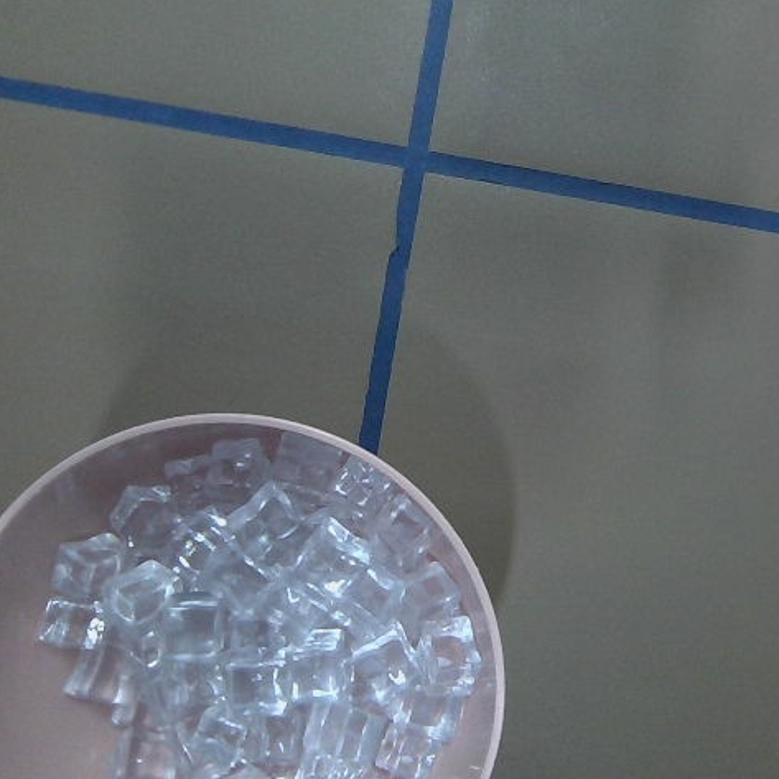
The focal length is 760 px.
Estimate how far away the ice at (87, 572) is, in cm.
30.6
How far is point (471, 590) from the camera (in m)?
0.29
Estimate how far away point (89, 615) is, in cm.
31.5
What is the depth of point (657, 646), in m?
0.38
